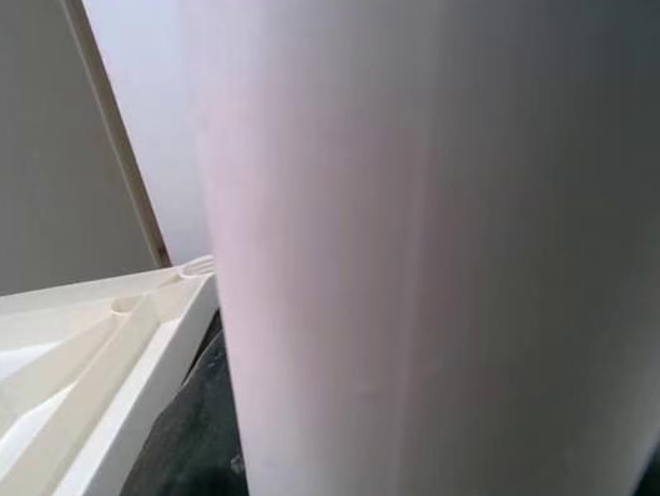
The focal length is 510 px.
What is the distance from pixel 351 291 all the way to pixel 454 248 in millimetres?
11

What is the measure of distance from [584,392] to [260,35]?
4.6 centimetres

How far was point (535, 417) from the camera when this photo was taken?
0.051 meters

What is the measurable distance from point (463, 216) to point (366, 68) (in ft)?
0.048

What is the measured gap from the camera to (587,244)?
43 mm

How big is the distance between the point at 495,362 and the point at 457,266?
1.1cm

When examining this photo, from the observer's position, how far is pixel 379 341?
0.160 ft

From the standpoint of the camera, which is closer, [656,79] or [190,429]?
[656,79]

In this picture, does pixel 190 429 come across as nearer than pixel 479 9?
No

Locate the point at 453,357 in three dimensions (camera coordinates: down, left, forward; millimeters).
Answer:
(10, -12, 48)

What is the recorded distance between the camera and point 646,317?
0.158 feet

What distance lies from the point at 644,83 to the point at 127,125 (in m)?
0.546

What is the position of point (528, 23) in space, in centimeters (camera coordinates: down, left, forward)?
(-1.7, -1.5, 3.7)

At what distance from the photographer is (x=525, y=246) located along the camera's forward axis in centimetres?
4.3

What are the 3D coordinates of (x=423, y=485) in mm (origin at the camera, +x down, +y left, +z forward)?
(26, -10, 55)

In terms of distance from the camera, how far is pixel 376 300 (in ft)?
0.155

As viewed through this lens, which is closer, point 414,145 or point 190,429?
point 414,145

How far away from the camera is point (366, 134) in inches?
1.66

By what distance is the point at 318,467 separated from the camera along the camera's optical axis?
57 millimetres

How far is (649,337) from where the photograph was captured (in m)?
0.050

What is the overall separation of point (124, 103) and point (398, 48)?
538 mm
